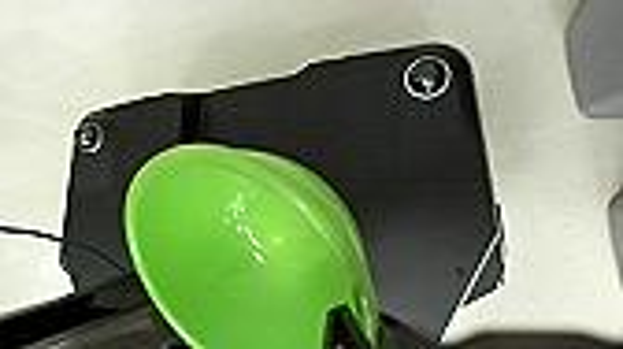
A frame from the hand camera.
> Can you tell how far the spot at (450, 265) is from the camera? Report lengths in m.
Around 0.378 m.
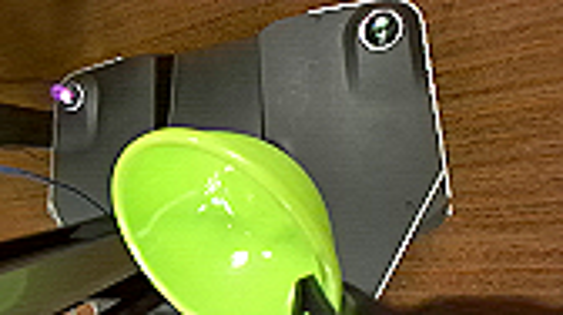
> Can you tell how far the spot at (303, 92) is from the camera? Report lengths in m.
Around 0.436 m.
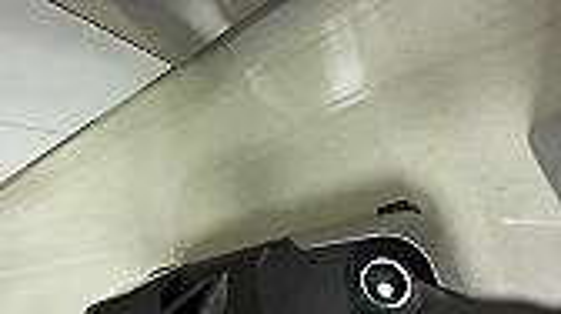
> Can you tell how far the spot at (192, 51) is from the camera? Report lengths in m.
Around 0.778 m.
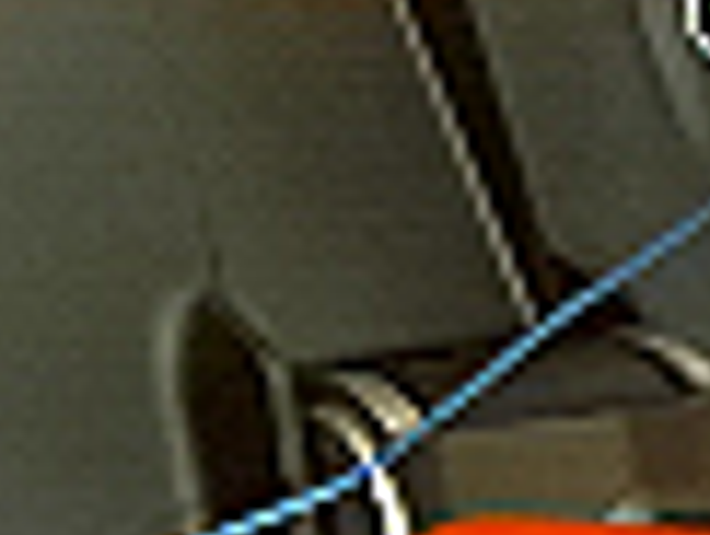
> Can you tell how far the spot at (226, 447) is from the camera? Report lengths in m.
Around 0.440 m.
